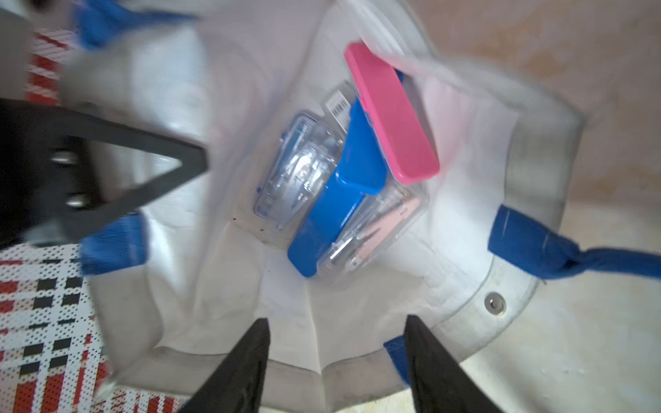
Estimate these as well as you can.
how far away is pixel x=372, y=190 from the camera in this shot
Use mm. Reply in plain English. Pixel x=372, y=190 appears at a camera distance of 218mm.
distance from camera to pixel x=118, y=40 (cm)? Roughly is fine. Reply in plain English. Pixel x=118, y=40 lies at roughly 12cm from the camera.
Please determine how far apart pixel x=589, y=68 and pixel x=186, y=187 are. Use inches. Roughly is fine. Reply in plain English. Straight-line distance, pixel x=589, y=68 to pixel x=186, y=187: 13in.
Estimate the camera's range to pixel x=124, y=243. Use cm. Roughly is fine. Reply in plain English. The depth of pixel x=124, y=243 is 15cm.
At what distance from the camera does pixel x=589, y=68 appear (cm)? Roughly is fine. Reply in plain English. Measured from the camera, pixel x=589, y=68 is 20cm away.
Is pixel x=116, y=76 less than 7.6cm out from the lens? no
